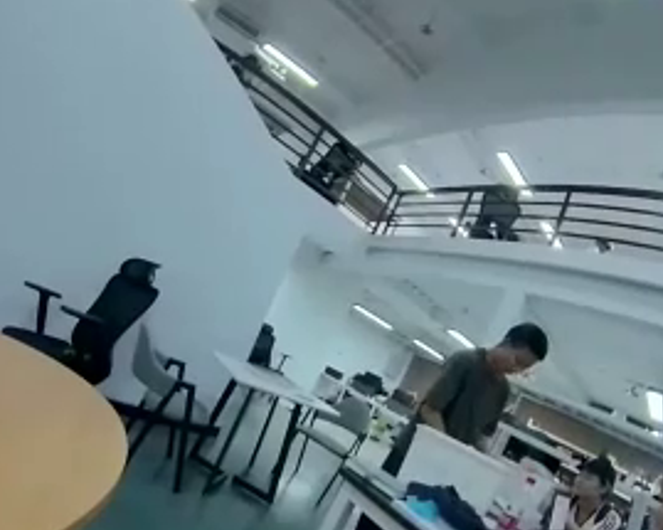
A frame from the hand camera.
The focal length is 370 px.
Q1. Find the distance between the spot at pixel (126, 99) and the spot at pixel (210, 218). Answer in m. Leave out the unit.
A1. 0.919

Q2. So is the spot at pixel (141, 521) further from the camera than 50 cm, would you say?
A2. Yes.

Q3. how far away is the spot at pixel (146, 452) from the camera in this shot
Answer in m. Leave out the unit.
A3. 1.913

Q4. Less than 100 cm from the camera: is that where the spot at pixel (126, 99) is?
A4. No.

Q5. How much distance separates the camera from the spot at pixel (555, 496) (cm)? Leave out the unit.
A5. 117.6

